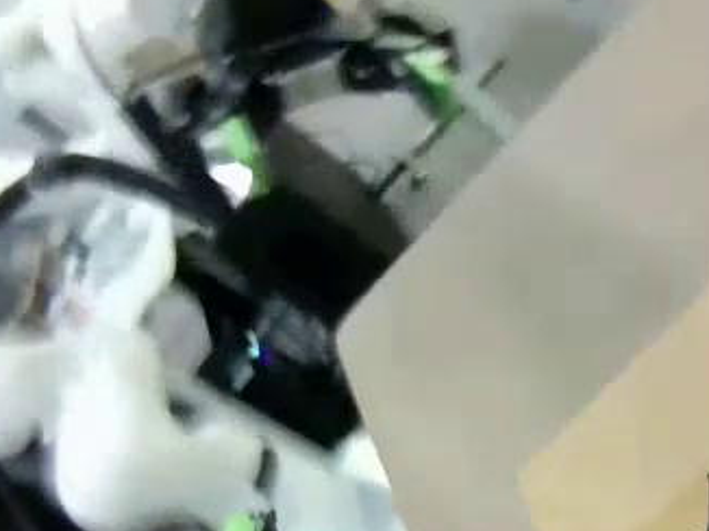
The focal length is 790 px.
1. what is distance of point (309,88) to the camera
Around 423 mm.
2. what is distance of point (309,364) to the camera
Around 2164 mm.
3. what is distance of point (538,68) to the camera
Around 2423 mm.
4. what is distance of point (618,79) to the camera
Around 784 mm.
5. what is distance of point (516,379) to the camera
Around 658 mm.
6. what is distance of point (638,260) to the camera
Around 627 mm.
